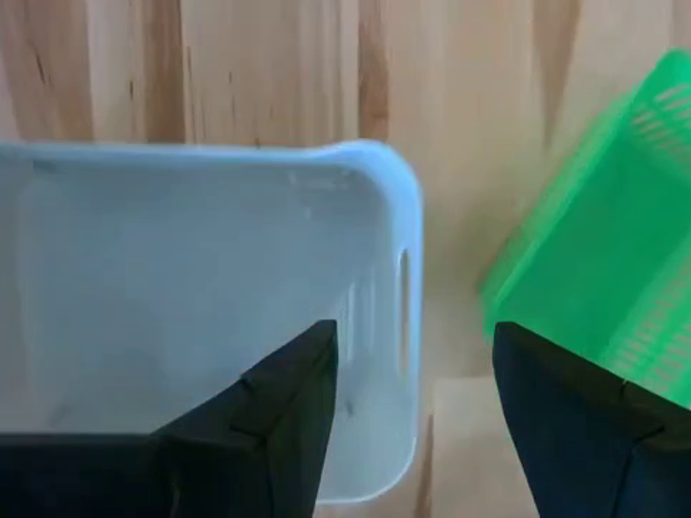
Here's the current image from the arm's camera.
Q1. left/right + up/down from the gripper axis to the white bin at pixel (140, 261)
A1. 13.6 centimetres left and 2.6 centimetres down

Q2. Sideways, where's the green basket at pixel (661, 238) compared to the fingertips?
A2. 15.2 centimetres right

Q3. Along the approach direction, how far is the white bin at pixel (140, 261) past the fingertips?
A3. 13.0 centimetres

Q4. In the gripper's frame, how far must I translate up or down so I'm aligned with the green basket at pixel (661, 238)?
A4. 2.3 centimetres down

